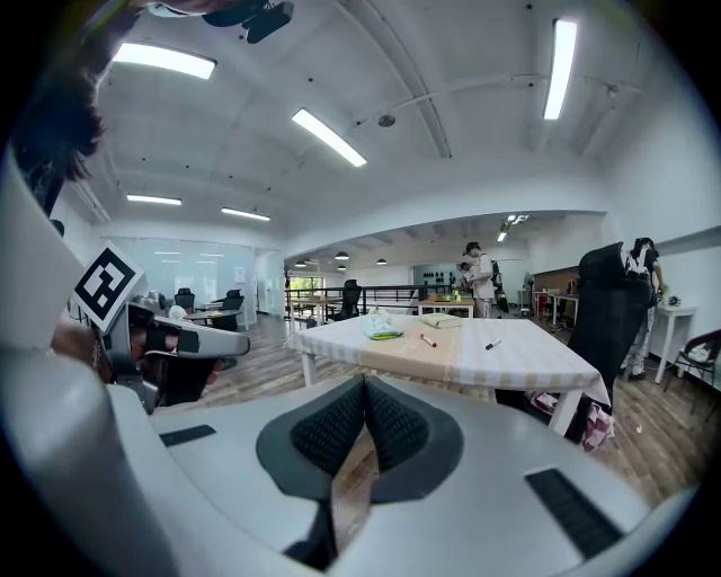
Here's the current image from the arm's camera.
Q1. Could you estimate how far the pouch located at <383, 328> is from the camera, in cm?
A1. Around 82 centimeters

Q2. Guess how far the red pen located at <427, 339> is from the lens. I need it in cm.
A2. Around 71 centimeters

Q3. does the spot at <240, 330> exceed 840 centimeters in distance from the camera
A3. Nope

